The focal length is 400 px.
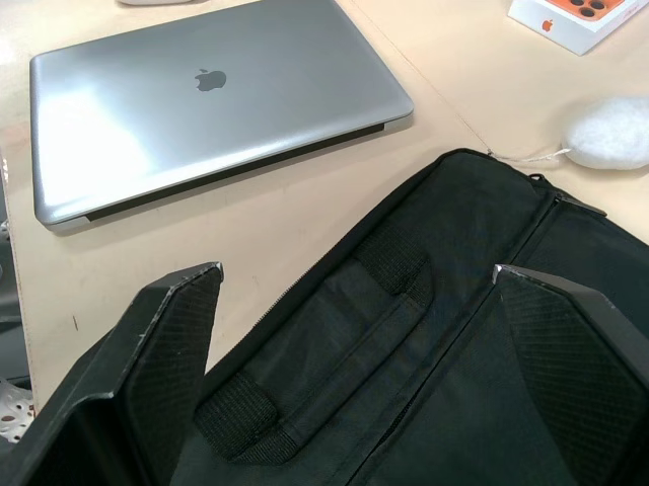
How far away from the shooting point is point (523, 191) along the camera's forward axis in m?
0.273

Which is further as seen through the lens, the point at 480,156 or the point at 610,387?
the point at 480,156

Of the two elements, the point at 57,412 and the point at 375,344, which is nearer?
the point at 57,412

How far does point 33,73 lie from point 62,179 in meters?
0.138

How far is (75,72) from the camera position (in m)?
0.361

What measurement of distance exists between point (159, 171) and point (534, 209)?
0.886 ft

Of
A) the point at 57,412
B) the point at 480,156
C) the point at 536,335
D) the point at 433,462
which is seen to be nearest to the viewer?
the point at 57,412

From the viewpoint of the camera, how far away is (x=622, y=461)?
0.201ft

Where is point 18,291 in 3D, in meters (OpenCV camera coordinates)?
(-0.200, 0.033, 0.256)

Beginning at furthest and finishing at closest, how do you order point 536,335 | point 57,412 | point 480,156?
point 480,156
point 536,335
point 57,412

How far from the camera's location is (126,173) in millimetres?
299

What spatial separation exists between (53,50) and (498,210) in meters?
0.425

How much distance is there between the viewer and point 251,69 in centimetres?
36.2

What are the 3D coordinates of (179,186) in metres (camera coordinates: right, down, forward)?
(-0.109, -0.040, 0.298)

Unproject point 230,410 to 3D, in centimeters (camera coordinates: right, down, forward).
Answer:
(-5.1, 9.2, 21.3)

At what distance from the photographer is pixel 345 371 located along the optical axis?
8.88 inches

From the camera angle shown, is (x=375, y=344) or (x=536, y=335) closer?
(x=536, y=335)

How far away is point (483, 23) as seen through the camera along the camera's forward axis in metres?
0.421

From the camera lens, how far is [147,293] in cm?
8.0

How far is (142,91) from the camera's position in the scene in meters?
0.349

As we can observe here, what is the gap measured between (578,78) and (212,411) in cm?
42.3

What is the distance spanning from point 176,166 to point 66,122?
0.377 ft

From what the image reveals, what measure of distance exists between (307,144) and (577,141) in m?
0.214
